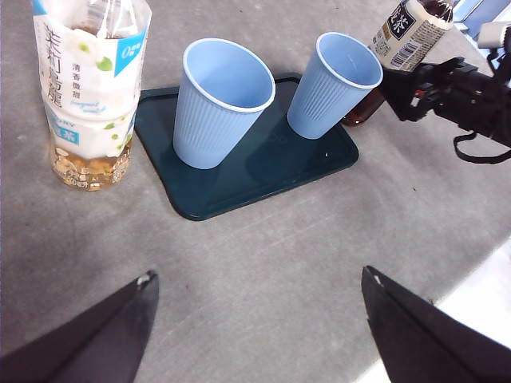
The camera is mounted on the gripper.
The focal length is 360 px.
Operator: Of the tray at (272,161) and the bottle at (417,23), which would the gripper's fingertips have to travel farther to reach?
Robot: The bottle
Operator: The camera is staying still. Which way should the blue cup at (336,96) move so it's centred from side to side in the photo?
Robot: Left
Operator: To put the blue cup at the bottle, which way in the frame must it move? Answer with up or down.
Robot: Up
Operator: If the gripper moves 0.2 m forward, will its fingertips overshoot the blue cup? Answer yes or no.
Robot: No
